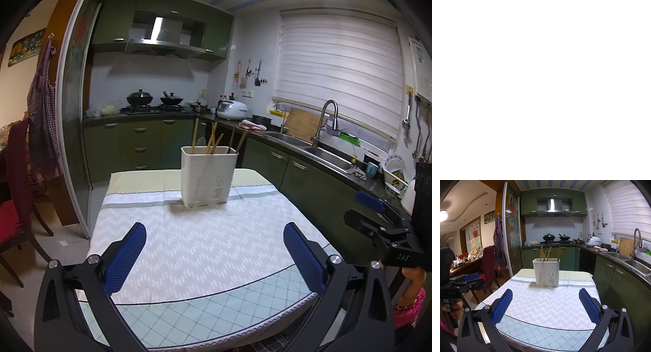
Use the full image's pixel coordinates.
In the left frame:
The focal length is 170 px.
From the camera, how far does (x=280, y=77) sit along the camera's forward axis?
147.1 cm

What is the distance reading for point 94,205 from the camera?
4.295 ft

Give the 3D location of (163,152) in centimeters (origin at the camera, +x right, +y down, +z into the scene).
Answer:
(-58.6, -29.6, 186.1)

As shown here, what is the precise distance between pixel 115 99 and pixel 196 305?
224.5 cm

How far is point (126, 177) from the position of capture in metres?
0.550

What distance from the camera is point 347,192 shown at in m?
0.676

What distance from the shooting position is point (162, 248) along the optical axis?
0.316m

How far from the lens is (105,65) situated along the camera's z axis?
1.363 m

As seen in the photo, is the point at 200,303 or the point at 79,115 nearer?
the point at 200,303

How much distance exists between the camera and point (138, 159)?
5.629 feet

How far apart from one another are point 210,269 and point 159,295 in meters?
0.112

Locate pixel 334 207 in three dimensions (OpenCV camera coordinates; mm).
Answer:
(679, 165, 746)

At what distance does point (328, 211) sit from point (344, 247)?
10.10 inches

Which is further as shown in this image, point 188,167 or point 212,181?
point 212,181

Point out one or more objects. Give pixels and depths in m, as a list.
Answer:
- white utensil holder [208,176]: 0.425 m
- table [205,251]: 0.327 m

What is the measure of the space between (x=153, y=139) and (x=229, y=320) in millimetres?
1792

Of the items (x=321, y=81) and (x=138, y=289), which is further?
(x=321, y=81)

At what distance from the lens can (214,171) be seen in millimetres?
424
